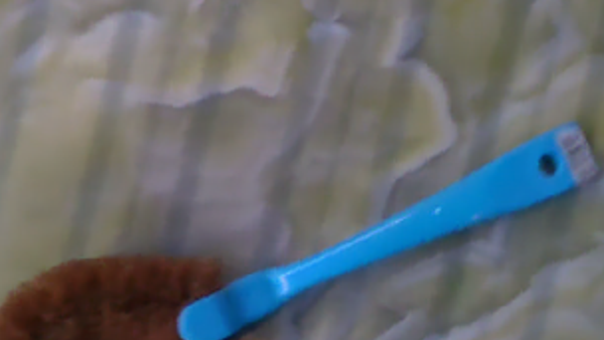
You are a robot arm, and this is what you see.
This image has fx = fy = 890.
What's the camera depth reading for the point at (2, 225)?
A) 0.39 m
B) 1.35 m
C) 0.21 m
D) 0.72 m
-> A
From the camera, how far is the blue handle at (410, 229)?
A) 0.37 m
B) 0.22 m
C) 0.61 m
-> A
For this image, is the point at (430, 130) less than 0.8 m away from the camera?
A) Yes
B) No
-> A
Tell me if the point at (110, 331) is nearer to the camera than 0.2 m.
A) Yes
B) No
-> B
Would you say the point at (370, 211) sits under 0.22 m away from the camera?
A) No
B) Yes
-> A
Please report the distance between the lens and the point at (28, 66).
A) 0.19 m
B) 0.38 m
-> B
